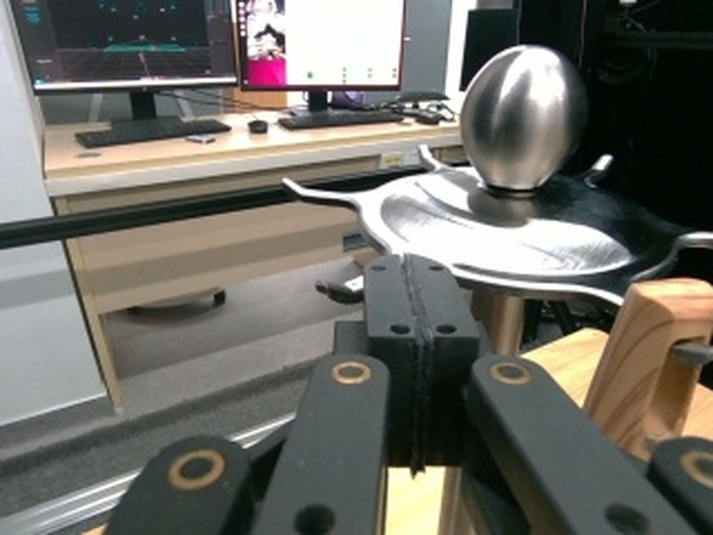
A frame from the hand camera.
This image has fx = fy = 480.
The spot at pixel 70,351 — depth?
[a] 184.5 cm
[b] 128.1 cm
[b] 128.1 cm
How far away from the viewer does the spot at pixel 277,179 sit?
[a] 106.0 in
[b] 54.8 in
[b] 54.8 in
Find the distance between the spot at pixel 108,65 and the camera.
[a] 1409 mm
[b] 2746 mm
[a] 1409 mm
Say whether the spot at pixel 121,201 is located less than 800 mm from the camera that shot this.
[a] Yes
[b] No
[b] No
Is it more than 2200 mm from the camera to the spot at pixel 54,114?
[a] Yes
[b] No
[b] No
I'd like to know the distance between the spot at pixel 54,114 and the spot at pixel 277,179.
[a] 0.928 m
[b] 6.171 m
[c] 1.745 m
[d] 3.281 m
[a] 0.928 m
